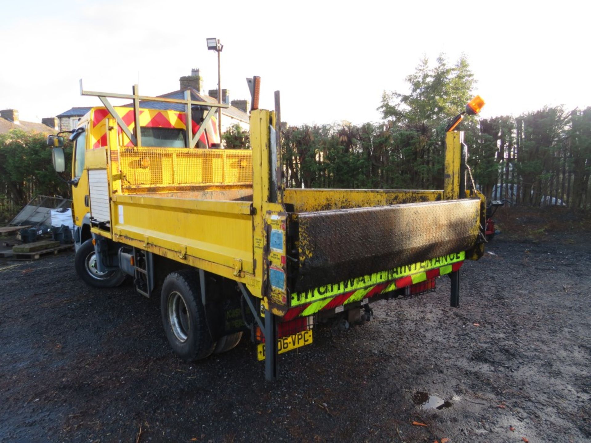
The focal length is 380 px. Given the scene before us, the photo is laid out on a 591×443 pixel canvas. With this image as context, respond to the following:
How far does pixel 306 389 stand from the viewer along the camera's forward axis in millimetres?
2977

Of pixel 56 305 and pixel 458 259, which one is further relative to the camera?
pixel 56 305

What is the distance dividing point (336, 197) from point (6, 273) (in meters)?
6.35

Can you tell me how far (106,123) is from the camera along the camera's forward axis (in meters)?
4.27

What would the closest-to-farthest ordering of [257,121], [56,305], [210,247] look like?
[257,121]
[210,247]
[56,305]

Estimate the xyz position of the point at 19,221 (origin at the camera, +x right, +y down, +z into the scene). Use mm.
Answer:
(-7998, -4, 11062)

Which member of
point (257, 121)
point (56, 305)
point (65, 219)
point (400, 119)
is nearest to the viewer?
point (257, 121)

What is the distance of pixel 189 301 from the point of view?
126 inches

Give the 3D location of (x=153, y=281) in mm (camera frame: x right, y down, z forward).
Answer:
(-1465, 614, 3936)

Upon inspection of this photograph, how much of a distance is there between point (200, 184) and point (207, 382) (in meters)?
2.62

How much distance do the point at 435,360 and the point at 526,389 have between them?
2.31 ft

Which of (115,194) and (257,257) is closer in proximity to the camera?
(257,257)

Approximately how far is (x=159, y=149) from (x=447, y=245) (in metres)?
3.43

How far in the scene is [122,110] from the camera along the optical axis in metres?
5.18

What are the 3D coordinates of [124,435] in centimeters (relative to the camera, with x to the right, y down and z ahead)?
(-112, 141, 251)

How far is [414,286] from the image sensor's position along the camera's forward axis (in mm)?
3242

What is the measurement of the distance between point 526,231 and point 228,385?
315 inches

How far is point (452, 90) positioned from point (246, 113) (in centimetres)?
1743

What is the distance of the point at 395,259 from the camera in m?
2.73

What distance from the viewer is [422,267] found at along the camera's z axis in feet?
10.0

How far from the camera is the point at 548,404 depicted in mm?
2688

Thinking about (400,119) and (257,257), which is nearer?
(257,257)

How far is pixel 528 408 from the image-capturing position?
8.70 feet
